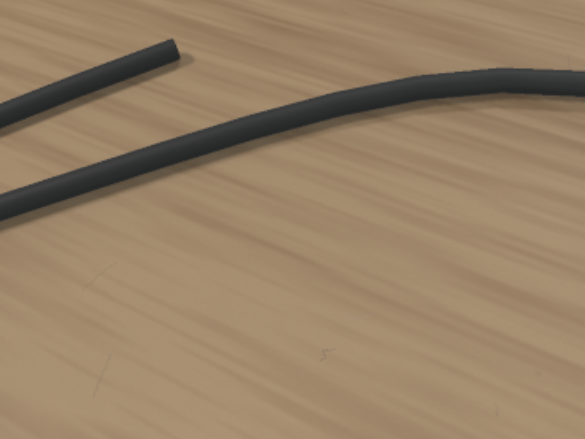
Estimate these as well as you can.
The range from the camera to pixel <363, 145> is 0.206 metres.
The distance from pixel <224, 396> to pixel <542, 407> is 0.056 metres.
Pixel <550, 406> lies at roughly 0.157 metres from the camera.
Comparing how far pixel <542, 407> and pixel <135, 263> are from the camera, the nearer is pixel <542, 407>.
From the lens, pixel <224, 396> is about 0.168 metres away.
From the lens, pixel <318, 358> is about 0.171 metres away.
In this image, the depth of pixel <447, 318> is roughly 0.172 metres.
